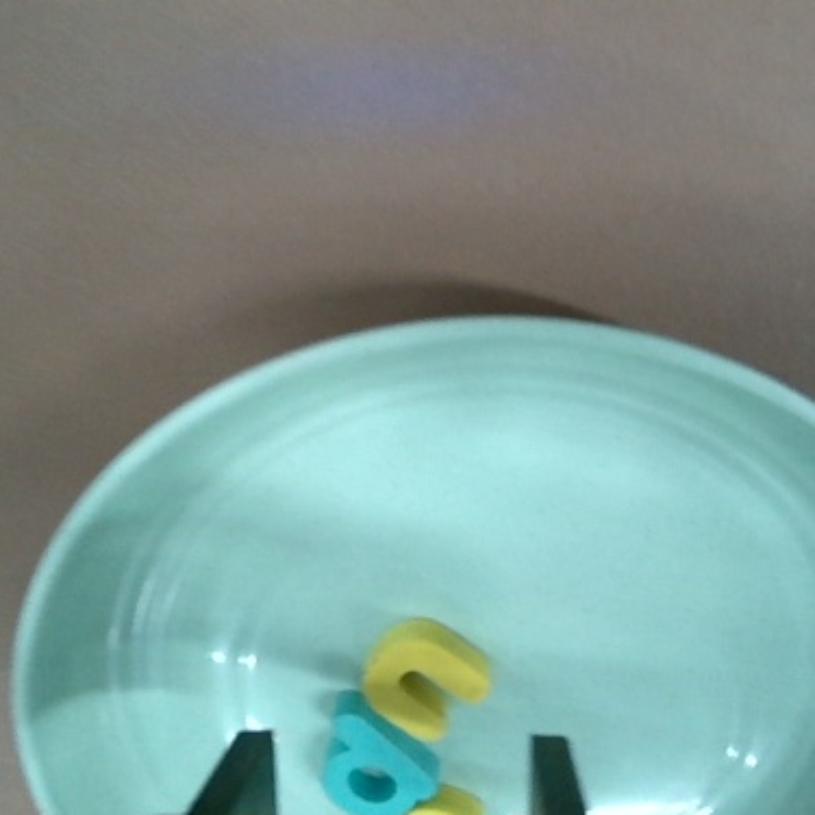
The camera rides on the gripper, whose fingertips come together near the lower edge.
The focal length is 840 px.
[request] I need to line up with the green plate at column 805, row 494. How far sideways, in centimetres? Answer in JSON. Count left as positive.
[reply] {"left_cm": -7.6}
